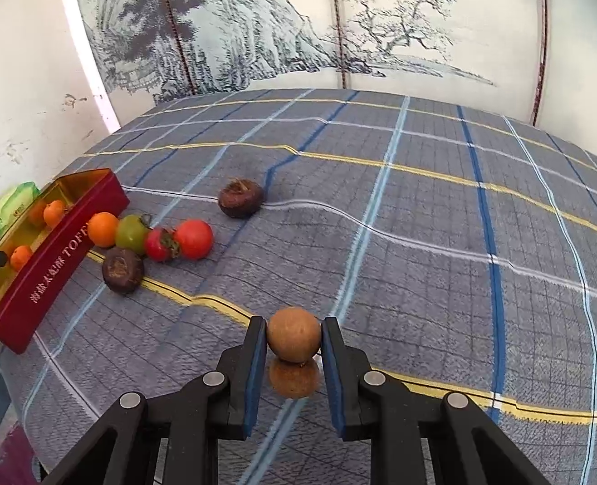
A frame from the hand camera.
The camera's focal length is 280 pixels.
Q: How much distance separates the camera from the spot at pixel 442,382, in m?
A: 0.120 metres, roughly.
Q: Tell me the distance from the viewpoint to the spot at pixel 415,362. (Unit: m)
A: Its depth is about 0.132 metres.
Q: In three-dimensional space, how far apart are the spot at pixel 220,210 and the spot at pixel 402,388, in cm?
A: roughly 22.7 centimetres
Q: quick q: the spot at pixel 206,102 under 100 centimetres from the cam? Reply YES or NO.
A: YES
